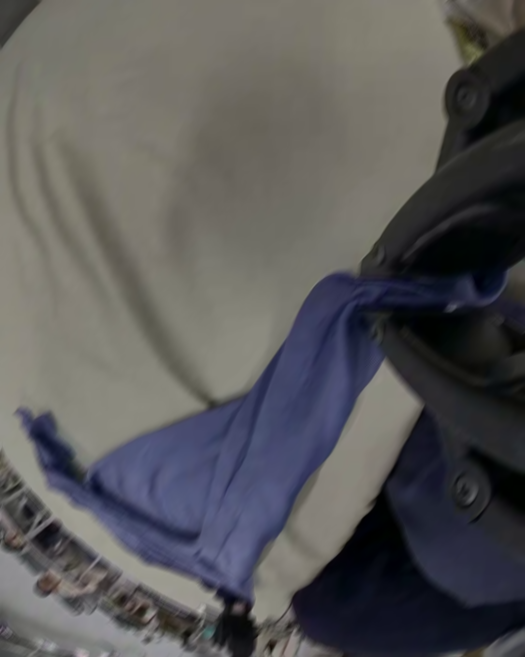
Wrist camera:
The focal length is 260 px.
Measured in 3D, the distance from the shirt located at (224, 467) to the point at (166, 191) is 182 millimetres.
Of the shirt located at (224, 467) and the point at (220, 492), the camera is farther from the point at (220, 492).
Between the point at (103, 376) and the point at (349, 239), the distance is 232 millimetres.
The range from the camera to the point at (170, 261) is 156 millimetres.
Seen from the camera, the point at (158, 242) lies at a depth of 154 millimetres.
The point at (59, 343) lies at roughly 225 millimetres from the camera.
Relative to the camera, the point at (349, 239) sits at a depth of 123 millimetres.
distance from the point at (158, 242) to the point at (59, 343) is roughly 185 millimetres
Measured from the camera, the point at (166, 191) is 142 millimetres away.
